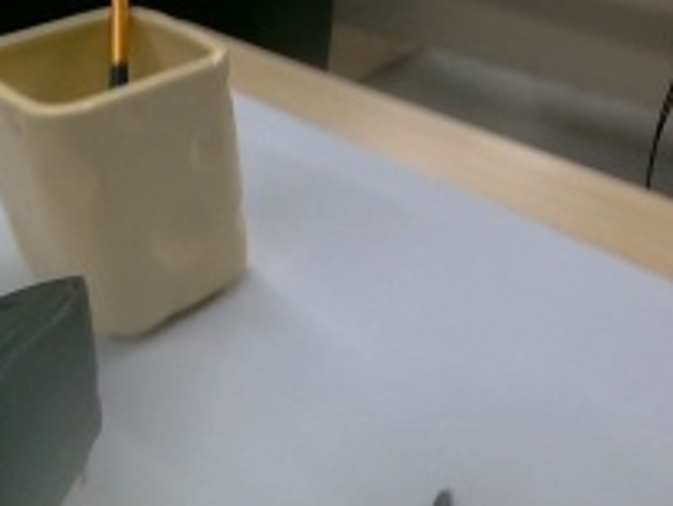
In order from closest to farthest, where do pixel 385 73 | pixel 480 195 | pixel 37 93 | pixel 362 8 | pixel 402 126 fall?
pixel 37 93 → pixel 480 195 → pixel 402 126 → pixel 362 8 → pixel 385 73

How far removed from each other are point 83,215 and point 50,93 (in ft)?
0.255

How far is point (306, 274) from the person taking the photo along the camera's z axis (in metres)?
0.340

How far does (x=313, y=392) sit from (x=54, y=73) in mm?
173

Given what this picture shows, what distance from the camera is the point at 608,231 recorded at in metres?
0.396

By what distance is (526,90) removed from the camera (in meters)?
1.677

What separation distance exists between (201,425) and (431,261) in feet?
0.450

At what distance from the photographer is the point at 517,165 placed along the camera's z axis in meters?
0.454

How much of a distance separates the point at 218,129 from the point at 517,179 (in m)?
0.226

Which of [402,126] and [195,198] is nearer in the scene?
[195,198]

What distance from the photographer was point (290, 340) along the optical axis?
30.6 cm

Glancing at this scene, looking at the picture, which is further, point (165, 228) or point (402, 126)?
point (402, 126)

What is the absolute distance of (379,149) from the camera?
18.58 inches

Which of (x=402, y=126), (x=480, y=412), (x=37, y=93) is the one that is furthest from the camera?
(x=402, y=126)

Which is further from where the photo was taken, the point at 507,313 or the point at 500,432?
the point at 507,313

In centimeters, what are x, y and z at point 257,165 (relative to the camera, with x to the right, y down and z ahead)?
(-4.6, -5.1, 42.0)

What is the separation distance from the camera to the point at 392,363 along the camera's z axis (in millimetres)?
294

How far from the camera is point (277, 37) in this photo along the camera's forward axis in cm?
125.6

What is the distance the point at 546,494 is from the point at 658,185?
1.412 metres

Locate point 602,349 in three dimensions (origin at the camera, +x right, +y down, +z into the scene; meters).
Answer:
(0.112, 0.041, 0.296)

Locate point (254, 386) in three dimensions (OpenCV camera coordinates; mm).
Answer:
(-32, 53, 285)

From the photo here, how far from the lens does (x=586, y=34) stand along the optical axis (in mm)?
1357

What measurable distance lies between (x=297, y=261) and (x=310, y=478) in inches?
4.87
